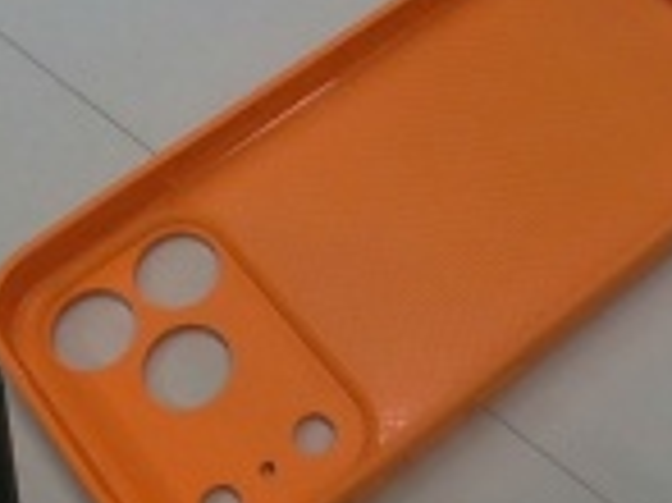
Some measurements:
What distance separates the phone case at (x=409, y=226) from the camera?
~7.5 inches
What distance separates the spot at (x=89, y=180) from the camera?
~8.3 inches
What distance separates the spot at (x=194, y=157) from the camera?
~7.9 inches
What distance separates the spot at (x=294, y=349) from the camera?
~7.2 inches
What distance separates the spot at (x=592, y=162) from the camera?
~7.6 inches
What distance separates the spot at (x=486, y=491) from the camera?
~6.6 inches
